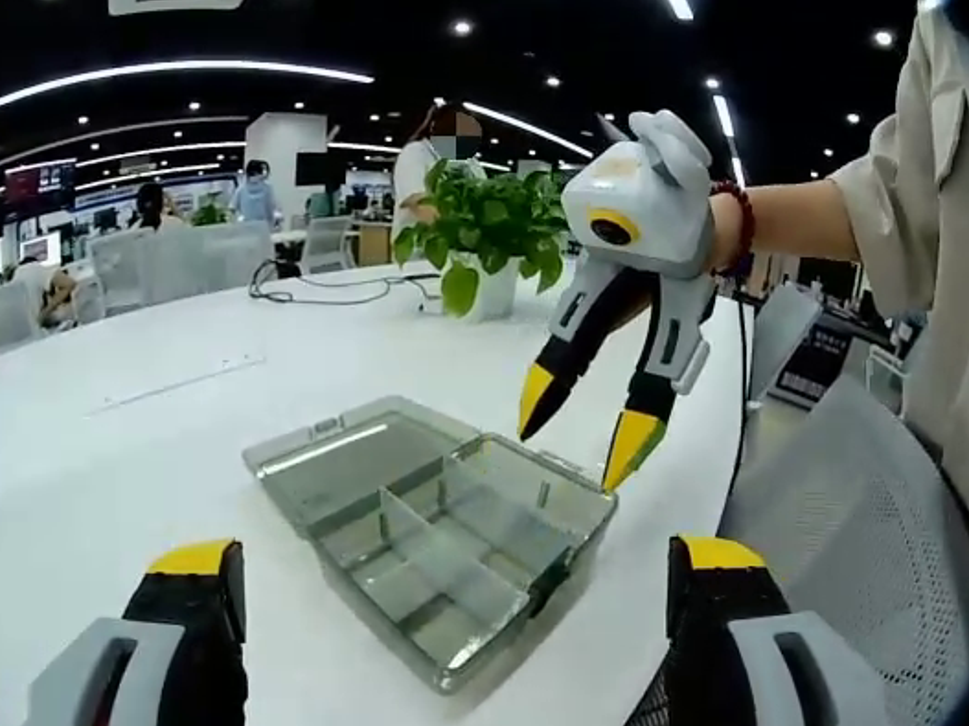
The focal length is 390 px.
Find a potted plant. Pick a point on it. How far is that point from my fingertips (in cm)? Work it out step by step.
Where the fingertips would meet: pixel (463, 555), depth ≈ 11.6 cm
Potted plant: pixel (499, 226), depth ≈ 65.3 cm
Forward = object depth - fingertip depth = 65.3 - 11.6 = 53.7 cm
Right of the fingertips ≈ 8.0 cm
Down from the fingertips ≈ -32.0 cm
Distance = √(forward² + right² + down²) = √(53.7² + 8.0² + (-32.0)²) = 63.0 cm
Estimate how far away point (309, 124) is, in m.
4.51
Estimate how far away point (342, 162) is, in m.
3.50
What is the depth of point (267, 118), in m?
4.19
